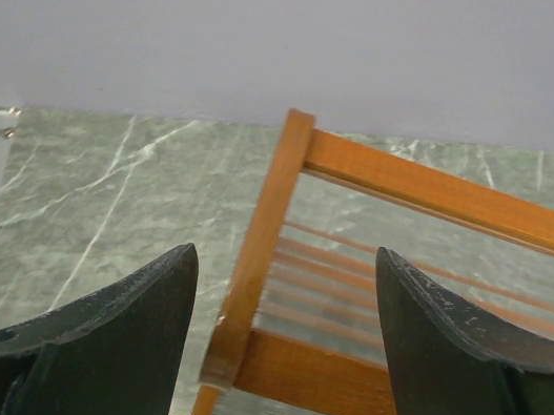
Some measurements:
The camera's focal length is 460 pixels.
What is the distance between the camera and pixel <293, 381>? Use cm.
14.8 cm

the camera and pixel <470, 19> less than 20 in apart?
yep

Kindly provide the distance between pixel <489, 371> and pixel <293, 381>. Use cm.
9.9 cm

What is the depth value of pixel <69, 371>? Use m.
0.071 m

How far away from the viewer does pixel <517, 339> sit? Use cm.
7.3 cm

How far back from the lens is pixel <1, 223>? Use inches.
17.5 in

